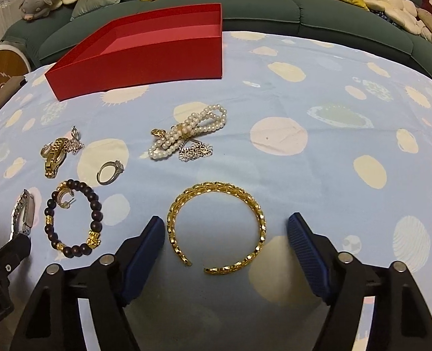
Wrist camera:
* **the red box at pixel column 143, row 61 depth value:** 7.3 in.
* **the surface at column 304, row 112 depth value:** 6.8 in.
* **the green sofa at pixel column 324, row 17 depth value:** 22.7 in.
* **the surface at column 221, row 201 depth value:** 5.1 in.
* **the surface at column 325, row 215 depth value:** 4.7 in.
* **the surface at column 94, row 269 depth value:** 2.6 in.
